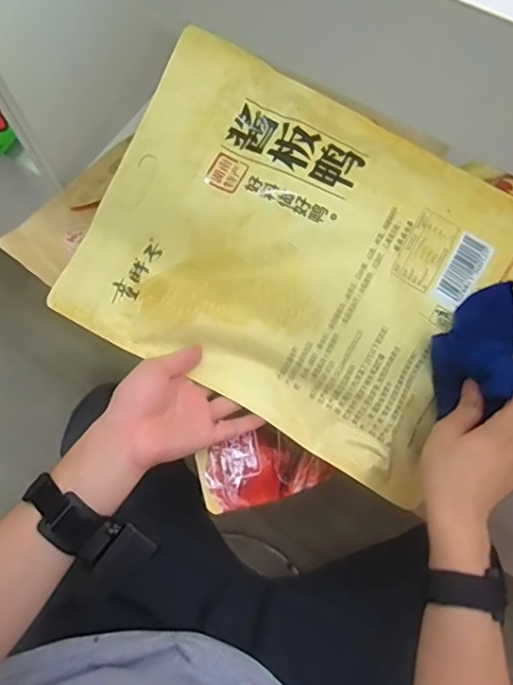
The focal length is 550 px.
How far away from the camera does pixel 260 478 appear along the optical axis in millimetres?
523

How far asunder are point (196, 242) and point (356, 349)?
7.38 inches

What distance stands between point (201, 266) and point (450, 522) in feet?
1.013

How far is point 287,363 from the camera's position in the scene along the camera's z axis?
19.73 inches

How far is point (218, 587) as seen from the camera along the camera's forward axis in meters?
0.557

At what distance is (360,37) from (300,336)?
359mm

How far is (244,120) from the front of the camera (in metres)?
0.542

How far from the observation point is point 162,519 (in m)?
0.578

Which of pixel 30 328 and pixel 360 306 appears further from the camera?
pixel 30 328

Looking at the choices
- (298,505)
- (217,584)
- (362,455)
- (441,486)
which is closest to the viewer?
(441,486)

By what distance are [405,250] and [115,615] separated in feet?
1.460

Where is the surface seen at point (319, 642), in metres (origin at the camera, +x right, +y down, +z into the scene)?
(0.066, 0.316, 0.584)

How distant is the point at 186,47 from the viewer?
54.2cm

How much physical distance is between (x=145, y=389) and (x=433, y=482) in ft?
0.805

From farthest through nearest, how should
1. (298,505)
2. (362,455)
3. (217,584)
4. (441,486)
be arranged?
(298,505) > (217,584) > (362,455) > (441,486)

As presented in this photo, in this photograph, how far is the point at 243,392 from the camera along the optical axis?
50.7 cm

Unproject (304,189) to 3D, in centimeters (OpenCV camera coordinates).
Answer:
(4.6, -14.7, 52.1)

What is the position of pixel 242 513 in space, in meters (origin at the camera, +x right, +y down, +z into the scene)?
(-0.032, 0.381, 1.228)

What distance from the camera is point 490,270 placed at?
51.6 centimetres

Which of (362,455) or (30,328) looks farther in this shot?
(30,328)

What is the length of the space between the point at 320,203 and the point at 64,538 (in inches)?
14.19

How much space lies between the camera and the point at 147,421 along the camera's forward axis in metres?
0.436
